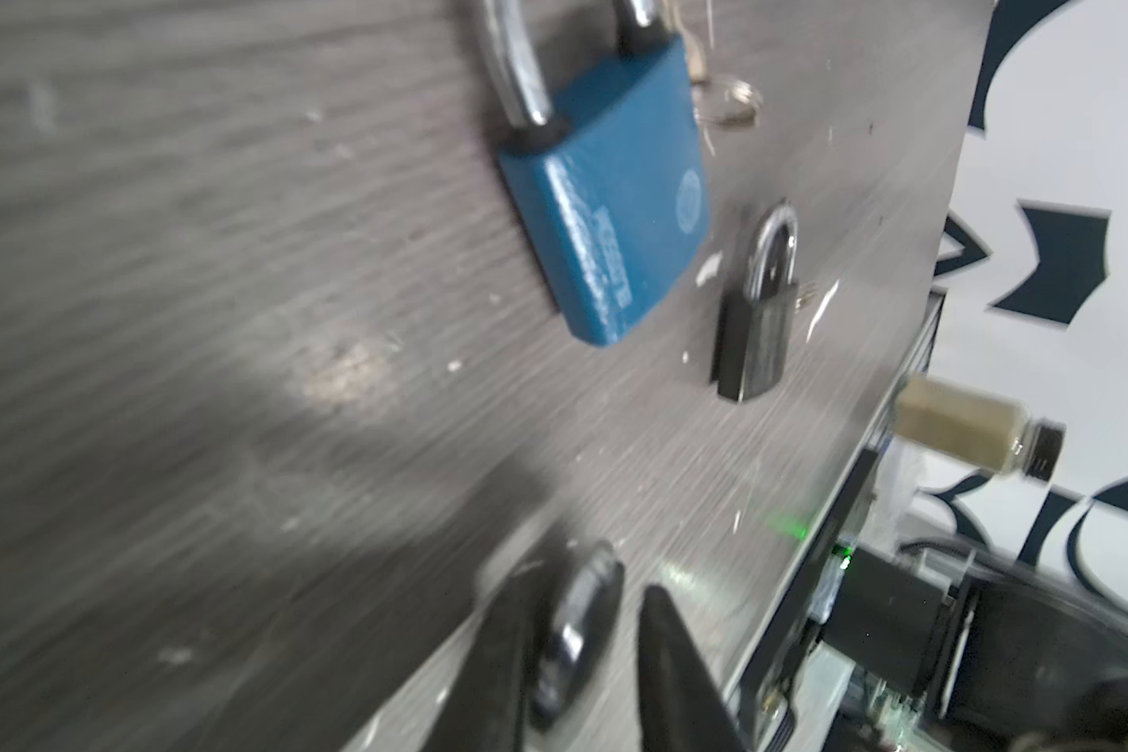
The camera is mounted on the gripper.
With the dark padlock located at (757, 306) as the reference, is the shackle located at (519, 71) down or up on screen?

up

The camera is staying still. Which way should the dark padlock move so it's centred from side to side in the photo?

left

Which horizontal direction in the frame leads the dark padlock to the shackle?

left

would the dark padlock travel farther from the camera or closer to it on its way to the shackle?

closer

